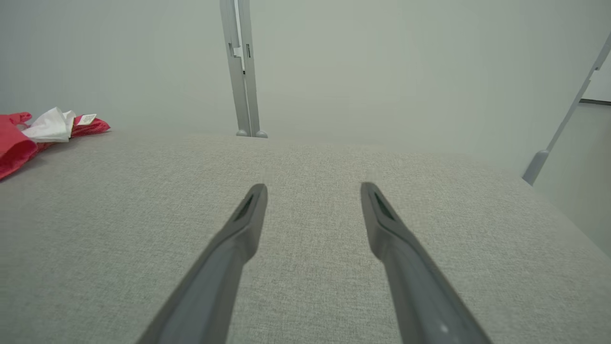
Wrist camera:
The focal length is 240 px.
Less than 29 centimeters between the lens and the slanted grey strut at pixel <558, 129>? (yes/no) no
Less than 100 centimeters between the lens and point <410, 145>? (yes/no) yes
Less than 10 centimeters between the lens and point <404, 196>? (yes/no) no
Less than 43 centimeters between the lens and point <266, 178>? (yes/no) yes
Less than 50 centimeters between the lens and point <354, 48>? (yes/no) no
